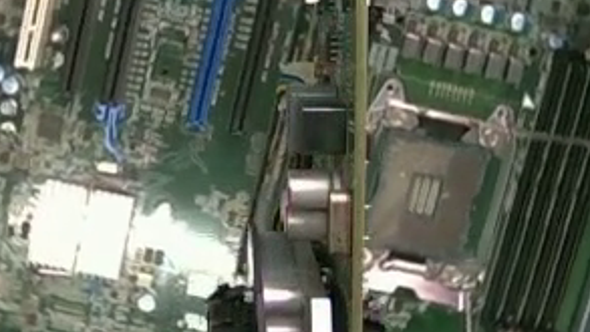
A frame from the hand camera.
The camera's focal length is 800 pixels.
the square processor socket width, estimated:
1.9 inches.
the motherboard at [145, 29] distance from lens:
14.6 inches.
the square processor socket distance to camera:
15.0 inches.
